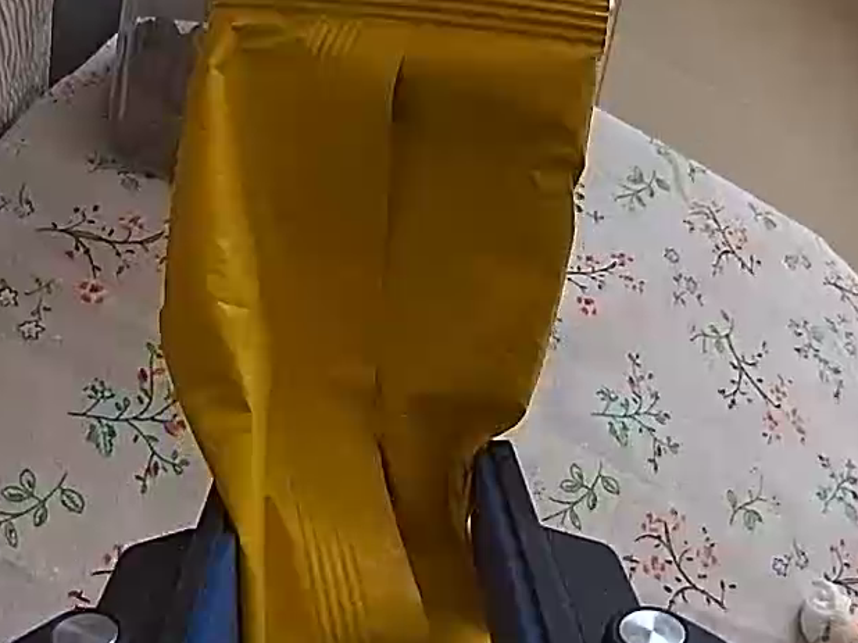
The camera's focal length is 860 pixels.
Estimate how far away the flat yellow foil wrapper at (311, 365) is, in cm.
11.1
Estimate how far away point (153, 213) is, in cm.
34.7
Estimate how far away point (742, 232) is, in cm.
45.7
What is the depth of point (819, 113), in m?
1.131
